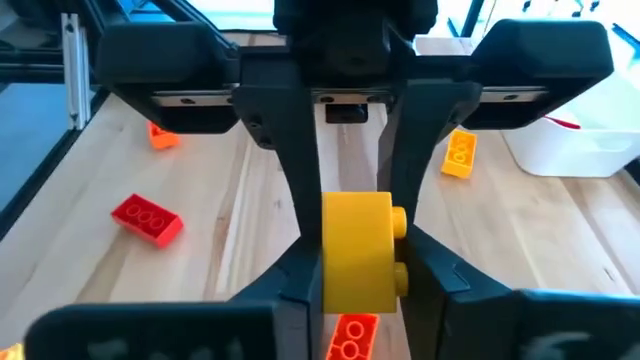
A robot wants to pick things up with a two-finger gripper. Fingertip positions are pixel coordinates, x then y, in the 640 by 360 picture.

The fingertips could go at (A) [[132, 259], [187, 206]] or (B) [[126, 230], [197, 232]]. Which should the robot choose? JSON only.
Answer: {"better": "A", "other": "finger_hits_object"}

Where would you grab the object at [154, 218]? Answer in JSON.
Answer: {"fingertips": [[129, 245], [169, 206]]}

